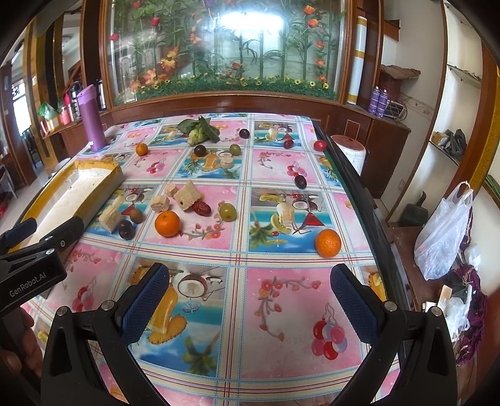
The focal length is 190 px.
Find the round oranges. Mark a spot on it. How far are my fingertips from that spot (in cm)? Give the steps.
Where the fingertips would meet: at (250, 261), depth ≈ 12.9 cm
Round oranges: at (167, 223), depth ≈ 22.9 cm
Forward = object depth − fingertip depth = 22.9 − 12.9 = 10.0 cm
Right of the fingertips ≈ -10.4 cm
Down from the fingertips ≈ -1.7 cm
Total distance = √(forward² + right² + down²) = √(10.0² + (-10.4)² + (-1.7)²) = 14.5 cm
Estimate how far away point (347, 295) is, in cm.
8.3
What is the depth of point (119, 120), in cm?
118.0
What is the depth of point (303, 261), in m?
0.22
